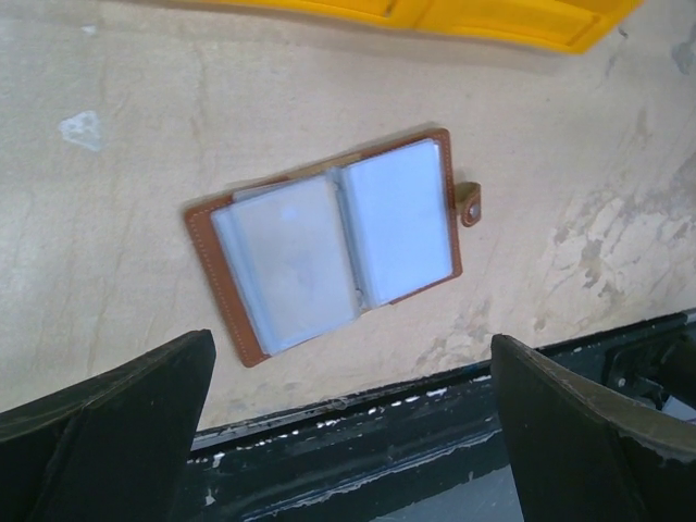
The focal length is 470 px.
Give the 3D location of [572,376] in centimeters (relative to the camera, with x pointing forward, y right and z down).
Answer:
(10.2, 5.1, 2.6)

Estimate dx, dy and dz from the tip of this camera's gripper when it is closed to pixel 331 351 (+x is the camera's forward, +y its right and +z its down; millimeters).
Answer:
(164, -12, 35)

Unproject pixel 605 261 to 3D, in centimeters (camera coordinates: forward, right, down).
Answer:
(40.0, 22.8, 0.0)

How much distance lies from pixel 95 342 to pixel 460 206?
22.2 cm

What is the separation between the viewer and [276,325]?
0.275 metres

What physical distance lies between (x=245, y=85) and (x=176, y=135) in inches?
1.62

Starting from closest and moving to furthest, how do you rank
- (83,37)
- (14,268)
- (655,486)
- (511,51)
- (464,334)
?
(655,486)
(83,37)
(14,268)
(511,51)
(464,334)

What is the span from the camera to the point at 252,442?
310 mm

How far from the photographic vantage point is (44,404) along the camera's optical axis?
0.292 feet

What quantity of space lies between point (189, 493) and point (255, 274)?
15.6cm

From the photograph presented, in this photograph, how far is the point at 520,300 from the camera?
373mm

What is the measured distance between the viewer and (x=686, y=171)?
0.405 metres

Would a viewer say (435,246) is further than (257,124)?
Yes

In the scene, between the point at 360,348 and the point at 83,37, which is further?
the point at 360,348

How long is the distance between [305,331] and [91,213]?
0.129 metres

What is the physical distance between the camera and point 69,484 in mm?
79

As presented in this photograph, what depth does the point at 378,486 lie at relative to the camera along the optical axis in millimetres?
370

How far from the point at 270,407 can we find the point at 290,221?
13.0 cm

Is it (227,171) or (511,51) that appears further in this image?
(511,51)

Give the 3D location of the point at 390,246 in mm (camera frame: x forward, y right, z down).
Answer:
(285, 27, -9)

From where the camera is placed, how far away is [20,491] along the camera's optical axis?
0.069 m

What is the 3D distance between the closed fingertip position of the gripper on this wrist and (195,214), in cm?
12.8

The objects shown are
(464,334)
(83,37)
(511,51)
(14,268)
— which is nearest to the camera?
(83,37)

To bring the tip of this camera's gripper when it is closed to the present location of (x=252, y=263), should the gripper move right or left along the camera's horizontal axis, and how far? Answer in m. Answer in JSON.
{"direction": "left", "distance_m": 0.052}

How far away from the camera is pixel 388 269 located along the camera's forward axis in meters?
0.291

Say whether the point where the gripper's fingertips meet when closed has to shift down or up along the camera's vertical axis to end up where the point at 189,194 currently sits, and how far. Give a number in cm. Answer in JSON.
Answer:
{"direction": "up", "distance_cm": 5.9}

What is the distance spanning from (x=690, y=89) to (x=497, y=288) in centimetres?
23.4
